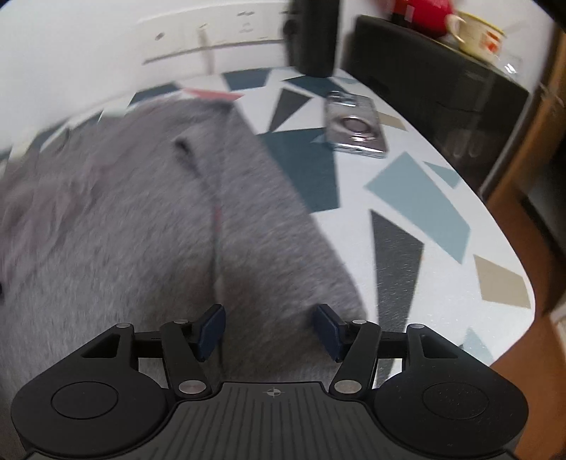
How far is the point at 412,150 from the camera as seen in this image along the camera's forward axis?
0.300 metres

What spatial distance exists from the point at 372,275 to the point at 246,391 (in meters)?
0.165

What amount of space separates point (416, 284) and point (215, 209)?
0.595 feet

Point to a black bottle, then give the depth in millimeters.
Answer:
(314, 38), 375 millimeters

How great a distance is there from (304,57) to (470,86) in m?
0.310

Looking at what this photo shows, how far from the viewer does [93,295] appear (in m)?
0.178

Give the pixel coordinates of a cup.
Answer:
[474, 32]

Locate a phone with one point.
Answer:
(355, 124)

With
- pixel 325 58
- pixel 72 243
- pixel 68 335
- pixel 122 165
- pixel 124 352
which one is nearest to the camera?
pixel 124 352

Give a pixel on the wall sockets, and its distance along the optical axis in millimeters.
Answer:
(212, 38), 392 millimeters

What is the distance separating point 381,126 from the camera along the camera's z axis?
13.05 inches

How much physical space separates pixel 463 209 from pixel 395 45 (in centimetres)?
32.0

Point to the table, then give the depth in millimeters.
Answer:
[406,176], 268 millimeters

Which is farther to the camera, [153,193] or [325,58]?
[325,58]

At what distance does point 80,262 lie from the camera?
195mm

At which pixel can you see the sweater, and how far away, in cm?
[123,230], 21.4 cm

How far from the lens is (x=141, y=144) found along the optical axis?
28.0cm

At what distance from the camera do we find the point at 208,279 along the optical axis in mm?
187

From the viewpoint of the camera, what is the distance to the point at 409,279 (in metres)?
0.195

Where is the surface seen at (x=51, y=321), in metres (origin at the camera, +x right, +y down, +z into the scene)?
(-0.189, 0.065, 0.161)

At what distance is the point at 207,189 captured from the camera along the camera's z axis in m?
0.236

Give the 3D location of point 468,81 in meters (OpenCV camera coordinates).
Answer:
(0.285, -0.238, 0.244)
